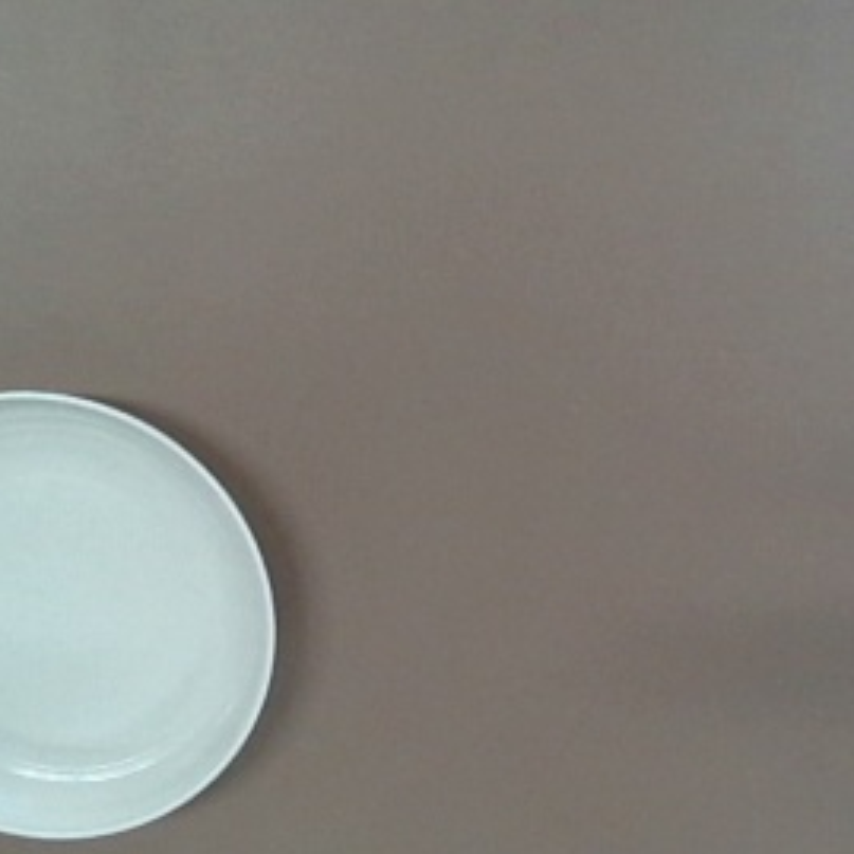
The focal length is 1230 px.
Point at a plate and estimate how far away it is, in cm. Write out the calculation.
Pixel: (42, 617)
Opposite edges: (41, 395), (41, 836)
Apparent span = 836 - 395 = 441 px
Actual span ≈ 19.6 cm
Distance from the camera = focal length × actual span / apparent span = 1230 × 19.6 / 441 = 54.7 cm
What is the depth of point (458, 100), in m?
0.492
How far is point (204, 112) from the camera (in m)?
0.495
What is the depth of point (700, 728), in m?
0.545
